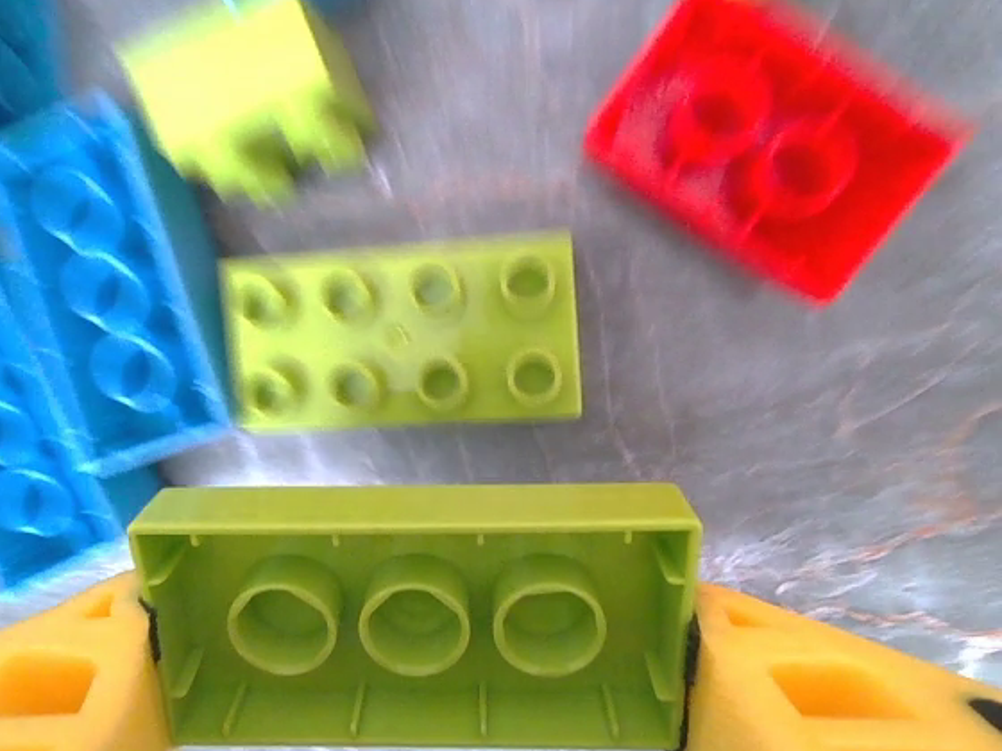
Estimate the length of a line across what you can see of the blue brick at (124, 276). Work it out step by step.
Real size ≈ 4.0 cm
Opposite edges: (22, 319), (212, 240)
Size in the image = √((212 − 22)² + (319 − 240)²) = 206 px
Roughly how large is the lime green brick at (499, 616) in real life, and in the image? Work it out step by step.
Real size ≈ 6.0 cm
Opposite edges: (156, 616), (689, 616)
Size in the image = 689 − 156 = 533 px
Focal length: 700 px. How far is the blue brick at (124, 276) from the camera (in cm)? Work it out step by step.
Depth = focal length × real size ÷ size in the image = 700 × 4.0 ÷ 206 = 13.6 cm
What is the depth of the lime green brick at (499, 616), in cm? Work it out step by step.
Depth = focal length × real size ÷ size in the image = 700 × 6.0 ÷ 533 = 7.9 cm
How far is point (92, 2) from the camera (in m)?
0.15
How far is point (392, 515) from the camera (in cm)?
7.8
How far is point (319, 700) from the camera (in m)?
0.08
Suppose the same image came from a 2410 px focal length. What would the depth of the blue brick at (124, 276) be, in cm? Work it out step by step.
Depth = focal length × real size ÷ size in the image = 2410 × 4.0 ÷ 206 = 46.8 cm
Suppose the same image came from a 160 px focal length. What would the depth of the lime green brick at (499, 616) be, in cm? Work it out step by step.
Depth = focal length × real size ÷ size in the image = 160 × 6.0 ÷ 533 = 1.8 cm
